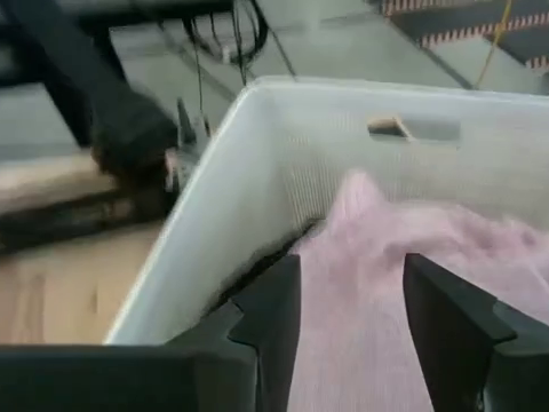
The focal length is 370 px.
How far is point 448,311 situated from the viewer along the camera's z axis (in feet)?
0.229

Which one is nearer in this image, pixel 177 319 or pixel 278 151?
pixel 177 319

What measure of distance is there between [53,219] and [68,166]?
106mm

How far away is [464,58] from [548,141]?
2.285 meters

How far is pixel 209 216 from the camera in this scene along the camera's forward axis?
0.904 ft

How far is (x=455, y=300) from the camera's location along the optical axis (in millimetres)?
70

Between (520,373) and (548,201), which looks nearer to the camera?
(520,373)

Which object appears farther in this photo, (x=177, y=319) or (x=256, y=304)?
(x=177, y=319)

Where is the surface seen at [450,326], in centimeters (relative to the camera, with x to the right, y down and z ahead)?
(3.5, 2.4, 6.9)

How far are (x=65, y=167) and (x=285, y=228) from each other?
0.351m

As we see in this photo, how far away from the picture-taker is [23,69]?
2.224ft

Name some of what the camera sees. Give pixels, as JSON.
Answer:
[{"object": "pink garment", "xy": [460, 263]}]

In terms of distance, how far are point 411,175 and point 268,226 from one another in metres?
0.150

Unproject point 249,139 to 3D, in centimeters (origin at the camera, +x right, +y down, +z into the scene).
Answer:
(-2.0, -5.8, 32.4)

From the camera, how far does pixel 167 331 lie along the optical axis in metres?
0.237

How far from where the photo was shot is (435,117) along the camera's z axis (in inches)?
12.16

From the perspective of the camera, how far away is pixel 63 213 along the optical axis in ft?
1.620

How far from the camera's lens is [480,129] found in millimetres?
304
